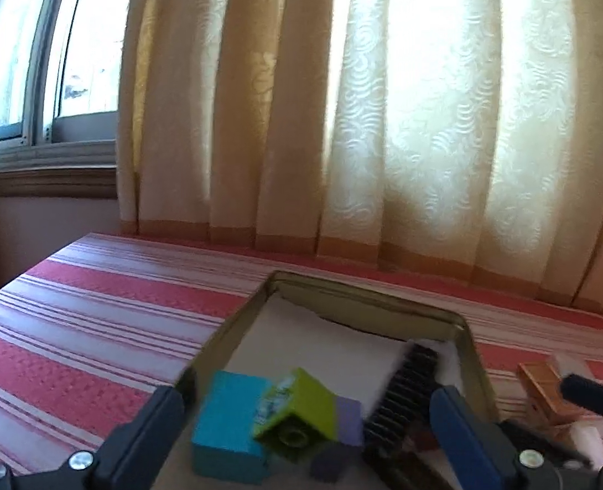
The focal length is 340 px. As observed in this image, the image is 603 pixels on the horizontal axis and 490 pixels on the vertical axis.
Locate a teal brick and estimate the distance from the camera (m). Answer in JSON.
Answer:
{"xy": [227, 433], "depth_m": 0.153}

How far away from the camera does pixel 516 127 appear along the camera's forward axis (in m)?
0.42

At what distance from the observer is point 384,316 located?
32.0 centimetres

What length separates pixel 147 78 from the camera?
43.7cm

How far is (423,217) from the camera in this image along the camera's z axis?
48.5 cm

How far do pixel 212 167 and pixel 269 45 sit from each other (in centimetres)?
19.1

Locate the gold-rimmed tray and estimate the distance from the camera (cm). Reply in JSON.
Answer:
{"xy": [370, 300], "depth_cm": 32.0}

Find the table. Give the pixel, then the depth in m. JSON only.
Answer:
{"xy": [55, 339], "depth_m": 0.244}

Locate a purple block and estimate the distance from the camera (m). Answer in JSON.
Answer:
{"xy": [343, 439], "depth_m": 0.153}

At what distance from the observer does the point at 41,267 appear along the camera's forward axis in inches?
14.48

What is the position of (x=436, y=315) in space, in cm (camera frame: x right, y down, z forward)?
(13.1, 6.6, 30.3)

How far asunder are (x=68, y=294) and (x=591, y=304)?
88.1 cm

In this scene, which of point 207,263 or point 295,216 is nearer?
point 207,263

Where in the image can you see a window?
(55, 46)

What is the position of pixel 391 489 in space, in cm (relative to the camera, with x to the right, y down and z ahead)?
(5.4, 14.2, 15.7)

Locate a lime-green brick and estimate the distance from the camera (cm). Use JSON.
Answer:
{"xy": [299, 411], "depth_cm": 14.5}

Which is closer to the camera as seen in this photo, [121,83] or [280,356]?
[280,356]

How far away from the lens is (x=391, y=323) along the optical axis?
319mm

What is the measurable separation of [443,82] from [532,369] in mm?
383

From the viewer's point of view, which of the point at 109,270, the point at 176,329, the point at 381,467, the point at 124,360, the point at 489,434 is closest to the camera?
the point at 489,434

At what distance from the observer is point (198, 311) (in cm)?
33.4

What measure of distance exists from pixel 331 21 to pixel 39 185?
2.012 ft

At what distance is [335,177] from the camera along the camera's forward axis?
0.46 meters
